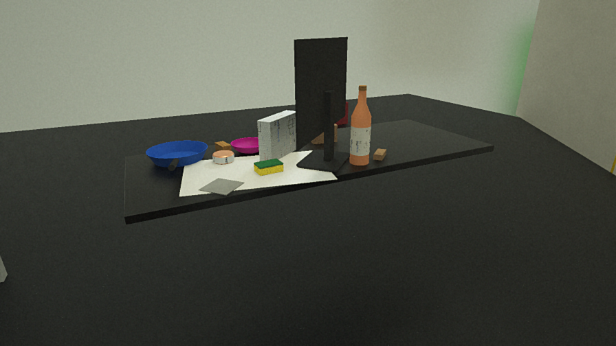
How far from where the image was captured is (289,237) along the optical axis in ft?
7.137

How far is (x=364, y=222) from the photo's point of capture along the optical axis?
2349 mm

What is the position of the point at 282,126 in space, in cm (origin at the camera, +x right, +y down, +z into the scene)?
(-10.2, -18.8, 143.9)

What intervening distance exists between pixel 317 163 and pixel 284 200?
1.325m

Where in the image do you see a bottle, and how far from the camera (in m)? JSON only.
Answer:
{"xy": [360, 130], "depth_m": 1.333}

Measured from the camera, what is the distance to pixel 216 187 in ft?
3.889

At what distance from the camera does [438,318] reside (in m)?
1.557

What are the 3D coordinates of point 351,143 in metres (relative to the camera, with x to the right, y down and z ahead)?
(0.169, -0.116, 1.374)

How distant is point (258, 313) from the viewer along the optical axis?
1592 mm

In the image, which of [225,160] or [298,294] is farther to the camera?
[298,294]

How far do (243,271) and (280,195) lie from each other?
3.117 feet

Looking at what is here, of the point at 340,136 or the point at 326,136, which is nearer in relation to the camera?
the point at 326,136

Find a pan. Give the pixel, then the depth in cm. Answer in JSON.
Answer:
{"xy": [177, 152], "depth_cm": 154.2}

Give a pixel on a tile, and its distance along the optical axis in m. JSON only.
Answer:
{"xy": [221, 186], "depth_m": 1.196}

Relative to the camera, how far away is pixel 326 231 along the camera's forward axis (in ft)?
7.373

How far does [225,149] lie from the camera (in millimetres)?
1497

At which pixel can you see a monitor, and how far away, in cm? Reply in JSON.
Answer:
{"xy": [318, 98], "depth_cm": 126.0}

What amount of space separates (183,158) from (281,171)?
0.385 m

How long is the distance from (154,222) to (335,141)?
1.433 metres

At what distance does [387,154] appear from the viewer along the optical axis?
1.502 meters
